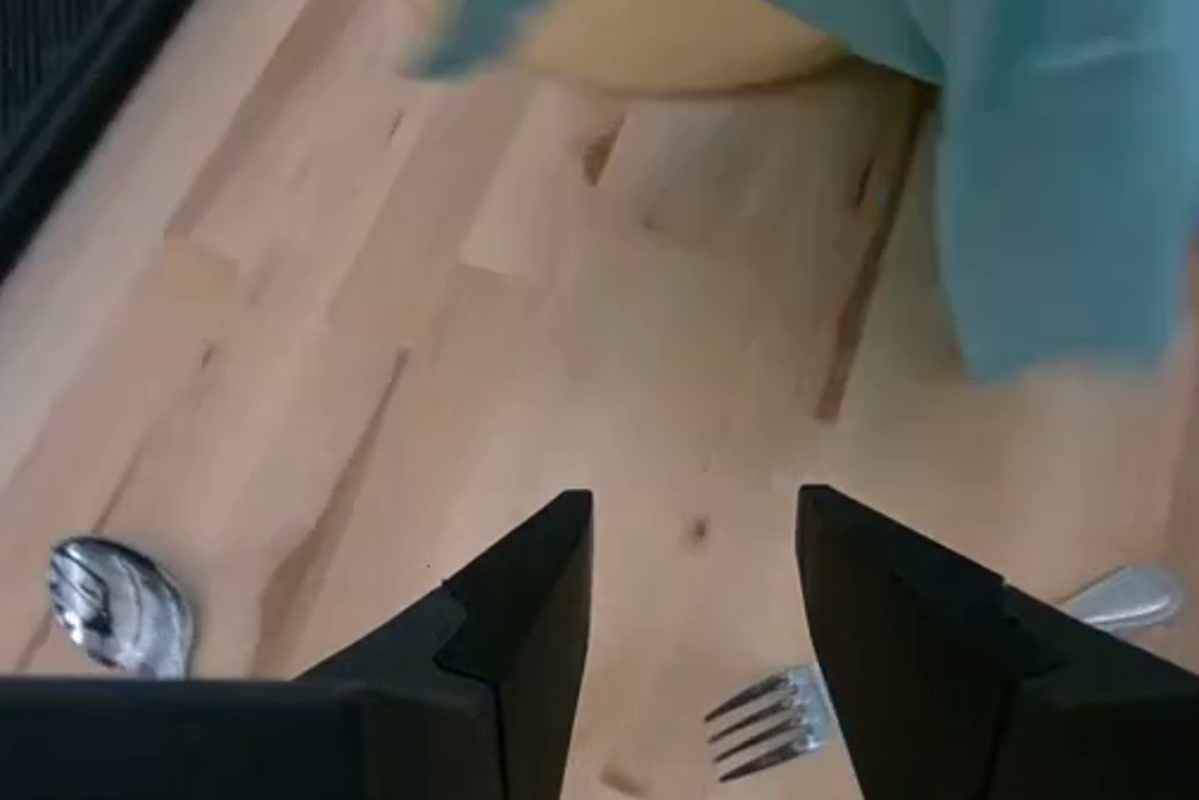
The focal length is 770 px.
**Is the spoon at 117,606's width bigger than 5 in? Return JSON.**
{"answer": false}

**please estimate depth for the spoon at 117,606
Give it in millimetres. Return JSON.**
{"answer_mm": 274}

